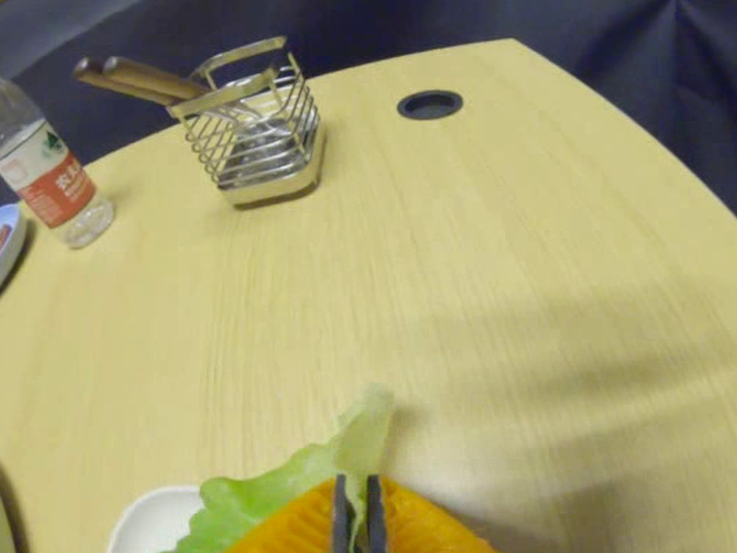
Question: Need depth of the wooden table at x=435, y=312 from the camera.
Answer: 21.2 cm or so.

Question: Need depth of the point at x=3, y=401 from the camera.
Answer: 24.0 cm or so.

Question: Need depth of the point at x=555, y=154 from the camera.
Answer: 27.8 cm or so.

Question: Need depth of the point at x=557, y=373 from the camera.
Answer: 17.3 cm or so.

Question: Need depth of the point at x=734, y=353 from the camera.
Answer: 14.9 cm or so.

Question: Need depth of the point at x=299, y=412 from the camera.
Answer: 19.0 cm or so.

